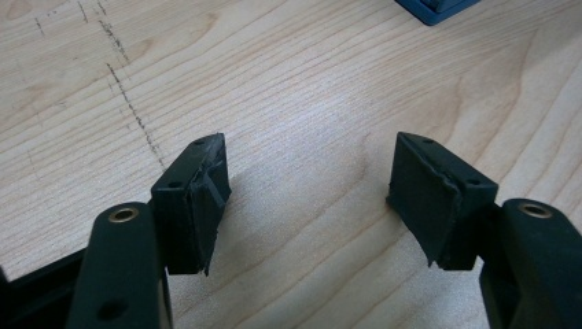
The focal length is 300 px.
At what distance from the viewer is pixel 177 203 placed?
6.8 cm

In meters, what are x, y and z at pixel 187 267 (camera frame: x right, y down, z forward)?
(-0.026, 0.025, 0.073)

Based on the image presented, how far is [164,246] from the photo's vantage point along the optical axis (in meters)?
0.07

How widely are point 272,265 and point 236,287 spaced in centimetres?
1.3

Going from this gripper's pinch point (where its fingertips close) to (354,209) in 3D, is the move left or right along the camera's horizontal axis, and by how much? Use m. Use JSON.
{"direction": "right", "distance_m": 0.018}

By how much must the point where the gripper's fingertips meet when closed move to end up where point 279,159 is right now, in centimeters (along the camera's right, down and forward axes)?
(-0.9, 0.3, 0.8)

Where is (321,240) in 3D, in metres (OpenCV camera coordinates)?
(0.011, 0.026, 0.102)

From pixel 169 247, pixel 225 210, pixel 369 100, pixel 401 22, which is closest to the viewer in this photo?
pixel 169 247

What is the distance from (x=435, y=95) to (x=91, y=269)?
133mm

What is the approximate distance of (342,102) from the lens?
127mm

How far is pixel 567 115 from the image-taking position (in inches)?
4.86

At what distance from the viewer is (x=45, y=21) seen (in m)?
0.15

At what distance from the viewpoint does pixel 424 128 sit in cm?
12.1

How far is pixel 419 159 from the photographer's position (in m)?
0.08

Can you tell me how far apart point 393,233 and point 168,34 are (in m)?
0.14

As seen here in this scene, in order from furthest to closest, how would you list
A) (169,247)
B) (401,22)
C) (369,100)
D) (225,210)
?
(401,22) > (369,100) > (225,210) > (169,247)

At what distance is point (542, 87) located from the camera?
0.426 ft

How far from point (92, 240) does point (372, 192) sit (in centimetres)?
8.6

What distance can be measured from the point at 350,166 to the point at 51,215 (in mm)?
111

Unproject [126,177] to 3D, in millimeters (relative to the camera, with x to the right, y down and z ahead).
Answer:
(-62, 5, 113)

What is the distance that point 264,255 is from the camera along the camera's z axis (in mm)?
100

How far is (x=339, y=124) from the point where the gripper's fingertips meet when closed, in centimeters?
2.4

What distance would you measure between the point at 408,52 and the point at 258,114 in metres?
0.08

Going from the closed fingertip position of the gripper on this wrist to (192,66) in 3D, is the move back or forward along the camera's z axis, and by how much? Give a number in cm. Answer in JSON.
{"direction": "forward", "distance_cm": 2.8}

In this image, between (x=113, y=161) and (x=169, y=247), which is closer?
(x=169, y=247)

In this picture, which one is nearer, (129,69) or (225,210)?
(225,210)
